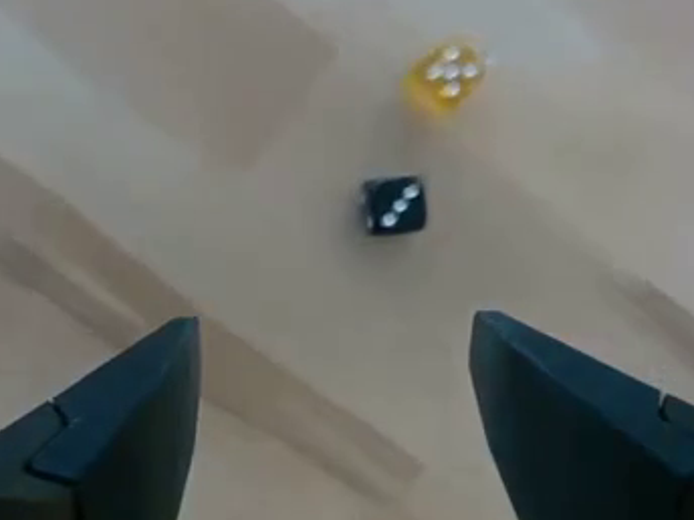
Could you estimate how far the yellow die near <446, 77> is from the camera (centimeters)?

about 16.4 cm

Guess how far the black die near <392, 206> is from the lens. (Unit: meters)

about 0.159 m

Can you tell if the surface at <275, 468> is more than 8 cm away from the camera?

yes

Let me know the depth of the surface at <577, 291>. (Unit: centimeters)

about 18.2 cm

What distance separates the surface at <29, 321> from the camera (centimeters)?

about 16.0 cm

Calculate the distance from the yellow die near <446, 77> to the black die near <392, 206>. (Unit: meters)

about 0.036 m

